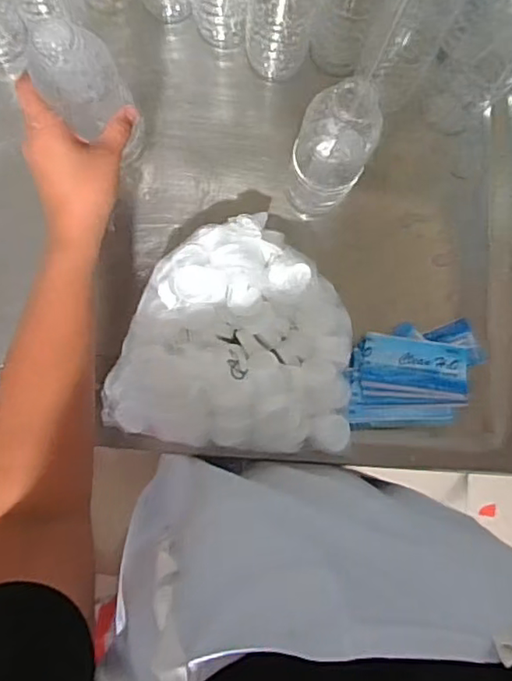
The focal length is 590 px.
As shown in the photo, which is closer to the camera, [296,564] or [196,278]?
[296,564]

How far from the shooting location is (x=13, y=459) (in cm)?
39.9

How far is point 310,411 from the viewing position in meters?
0.53

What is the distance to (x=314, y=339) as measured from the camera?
1.756ft

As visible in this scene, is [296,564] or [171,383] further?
[171,383]

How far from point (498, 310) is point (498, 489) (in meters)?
1.00

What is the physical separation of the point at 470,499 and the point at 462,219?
1.03 m

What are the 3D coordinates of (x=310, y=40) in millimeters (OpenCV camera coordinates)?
(55, -303, 571)

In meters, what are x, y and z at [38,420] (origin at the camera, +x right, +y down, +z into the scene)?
(-0.149, 0.054, 0.410)

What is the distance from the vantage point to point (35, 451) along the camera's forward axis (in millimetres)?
406

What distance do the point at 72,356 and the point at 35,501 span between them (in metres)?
0.10

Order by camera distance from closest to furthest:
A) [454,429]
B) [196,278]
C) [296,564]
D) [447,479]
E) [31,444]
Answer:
1. [296,564]
2. [31,444]
3. [196,278]
4. [454,429]
5. [447,479]

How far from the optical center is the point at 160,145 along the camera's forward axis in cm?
58.5

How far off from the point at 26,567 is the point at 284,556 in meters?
0.17

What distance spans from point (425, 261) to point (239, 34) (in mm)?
292

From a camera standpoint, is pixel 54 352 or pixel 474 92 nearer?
pixel 54 352

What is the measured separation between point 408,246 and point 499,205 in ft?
0.34

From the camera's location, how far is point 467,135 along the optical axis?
590 mm

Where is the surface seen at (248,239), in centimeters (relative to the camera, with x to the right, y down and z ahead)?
(-0.6, -9.1, 51.7)

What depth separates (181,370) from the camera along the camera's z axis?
50.8 cm

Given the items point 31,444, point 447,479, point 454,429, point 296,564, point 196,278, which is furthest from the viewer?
point 447,479

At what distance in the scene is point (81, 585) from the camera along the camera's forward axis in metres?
0.40

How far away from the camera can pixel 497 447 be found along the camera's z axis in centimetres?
57.0
